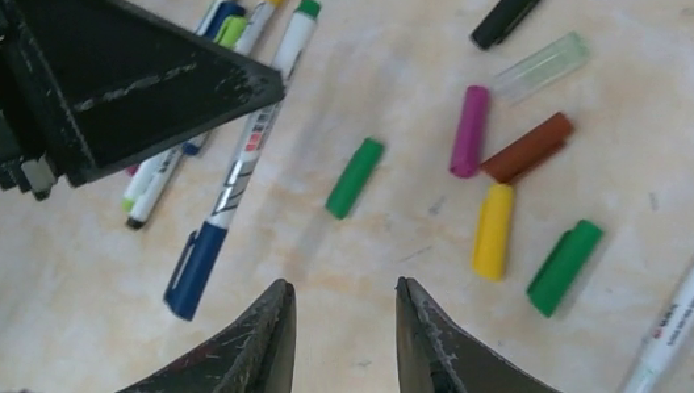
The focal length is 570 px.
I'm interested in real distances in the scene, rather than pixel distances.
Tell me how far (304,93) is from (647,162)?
174 mm

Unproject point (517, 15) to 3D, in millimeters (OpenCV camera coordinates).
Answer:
(79, -84, 263)

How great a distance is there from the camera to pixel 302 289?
0.287 m

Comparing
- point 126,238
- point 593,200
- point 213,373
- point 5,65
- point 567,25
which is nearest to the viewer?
point 213,373

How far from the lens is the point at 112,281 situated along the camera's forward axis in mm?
347

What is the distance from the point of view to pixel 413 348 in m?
0.107

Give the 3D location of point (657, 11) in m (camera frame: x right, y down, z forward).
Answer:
(0.134, -0.080, 0.242)

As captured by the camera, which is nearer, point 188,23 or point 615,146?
point 615,146

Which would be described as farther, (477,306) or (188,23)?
(188,23)

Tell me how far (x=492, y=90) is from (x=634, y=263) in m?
0.100

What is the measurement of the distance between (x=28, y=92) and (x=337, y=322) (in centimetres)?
16.5

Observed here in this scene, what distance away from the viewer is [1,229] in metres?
0.405

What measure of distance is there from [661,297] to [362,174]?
140mm

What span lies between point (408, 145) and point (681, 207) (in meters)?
0.122

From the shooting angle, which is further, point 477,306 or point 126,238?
point 126,238

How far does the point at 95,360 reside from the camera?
1.113ft

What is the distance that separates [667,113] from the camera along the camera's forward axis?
0.757 ft

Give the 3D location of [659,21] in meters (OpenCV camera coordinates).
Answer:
(0.134, -0.075, 0.240)

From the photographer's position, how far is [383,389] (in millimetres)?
257

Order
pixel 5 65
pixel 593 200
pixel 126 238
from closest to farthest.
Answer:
pixel 5 65 → pixel 593 200 → pixel 126 238

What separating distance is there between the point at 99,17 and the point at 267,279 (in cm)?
15.3

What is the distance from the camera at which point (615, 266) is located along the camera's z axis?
226 mm

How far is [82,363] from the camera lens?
343 millimetres
